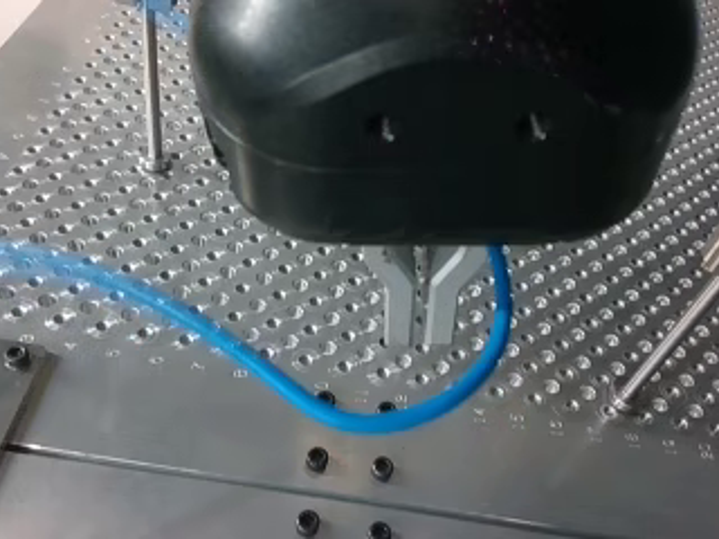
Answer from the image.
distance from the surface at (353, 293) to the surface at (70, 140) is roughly 8.0 inches
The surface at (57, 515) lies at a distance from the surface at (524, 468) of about 8.1 inches.
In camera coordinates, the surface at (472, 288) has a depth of 15.8 inches.
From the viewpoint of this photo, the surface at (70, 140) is 16.8 inches away.
